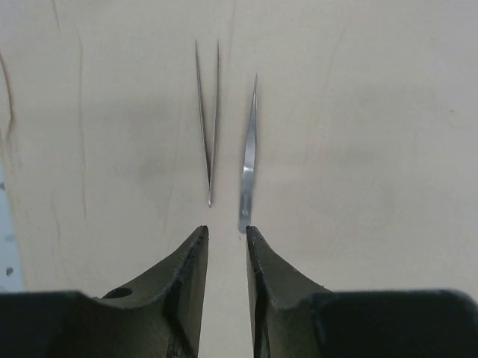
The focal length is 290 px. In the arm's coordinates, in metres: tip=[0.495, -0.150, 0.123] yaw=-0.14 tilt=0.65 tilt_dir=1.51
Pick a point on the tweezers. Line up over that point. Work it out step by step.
Tweezers: pixel (251, 137)
Spot straight below the gripper: (239, 185)
Offset right in the image ~ 0.010 m
Offset up in the image ~ 0.042 m
Image right, in the arm's axes = (cos(yaw), sin(yaw)) = (cos(-0.14), sin(-0.14)) = (0.990, -0.140)
Image up, in the arm's axes = (-sin(yaw), cos(yaw)) = (0.140, 0.990)
Move = offset right * image right + offset up * image up = 0.010 * (0.990, -0.140) + 0.042 * (0.140, 0.990) = (0.016, 0.040) m
Target = tip + move = (0.495, -0.150) + (0.016, 0.040) = (0.511, -0.110) m
Distance to move = sqrt(0.016**2 + 0.040**2) = 0.043 m
Lined up to begin with (within 0.02 m)? 0.043 >= 0.02, so no
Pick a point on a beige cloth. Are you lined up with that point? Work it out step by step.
Beige cloth: pixel (366, 199)
Spot straight below the gripper: (239, 185)
Offset right in the image ~ 0.110 m
Offset up in the image ~ -0.010 m
Image right, in the arm's axes = (cos(yaw), sin(yaw)) = (cos(-0.14), sin(-0.14)) = (0.990, -0.140)
Image up, in the arm's axes = (-sin(yaw), cos(yaw)) = (0.140, 0.990)
Move = offset right * image right + offset up * image up = 0.110 * (0.990, -0.140) + (-0.010) * (0.140, 0.990) = (0.107, -0.025) m
Target = tip + move = (0.495, -0.150) + (0.107, -0.025) = (0.602, -0.175) m
Distance to move = sqrt(0.107**2 + (-0.025)**2) = 0.110 m
Lined up (within 0.02 m)? 0.110 >= 0.02, so no
